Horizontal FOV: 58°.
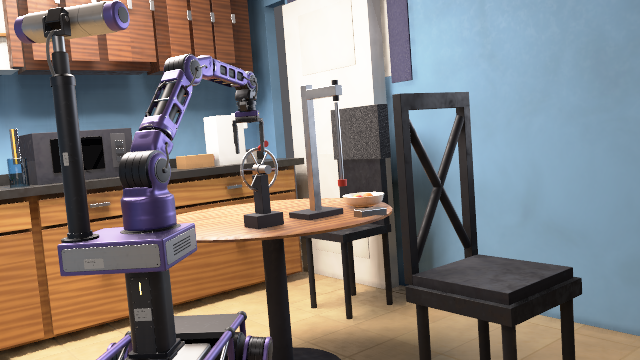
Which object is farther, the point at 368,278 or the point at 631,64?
the point at 368,278

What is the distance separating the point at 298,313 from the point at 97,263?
2.31m

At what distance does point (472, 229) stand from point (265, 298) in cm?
201.4

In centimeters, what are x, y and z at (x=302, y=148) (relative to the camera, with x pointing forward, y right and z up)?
(450.8, -13.7, 24.7)

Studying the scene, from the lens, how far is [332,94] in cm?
220.2

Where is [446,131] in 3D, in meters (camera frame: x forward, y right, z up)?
(3.569, 0.785, 0.301)

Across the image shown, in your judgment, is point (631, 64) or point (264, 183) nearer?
point (264, 183)

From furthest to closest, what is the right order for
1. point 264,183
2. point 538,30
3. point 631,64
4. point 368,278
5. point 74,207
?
point 368,278 > point 538,30 > point 631,64 > point 264,183 > point 74,207

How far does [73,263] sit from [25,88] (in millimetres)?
3152

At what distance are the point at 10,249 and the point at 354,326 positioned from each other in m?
1.95

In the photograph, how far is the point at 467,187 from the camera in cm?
230.7

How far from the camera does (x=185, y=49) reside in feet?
13.94

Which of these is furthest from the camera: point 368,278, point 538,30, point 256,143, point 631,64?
point 256,143

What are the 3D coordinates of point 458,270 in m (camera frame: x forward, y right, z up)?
(2.114, 0.509, -0.333)

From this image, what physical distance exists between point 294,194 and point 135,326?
2.91m

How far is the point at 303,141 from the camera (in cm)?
448.8

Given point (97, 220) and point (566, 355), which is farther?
point (97, 220)

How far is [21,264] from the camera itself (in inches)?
125.47

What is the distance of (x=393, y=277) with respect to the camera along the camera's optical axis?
156.54 inches

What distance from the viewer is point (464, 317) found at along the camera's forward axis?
10.702 ft

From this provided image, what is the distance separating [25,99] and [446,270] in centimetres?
331.3

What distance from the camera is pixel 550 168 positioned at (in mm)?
3060

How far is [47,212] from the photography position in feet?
10.69
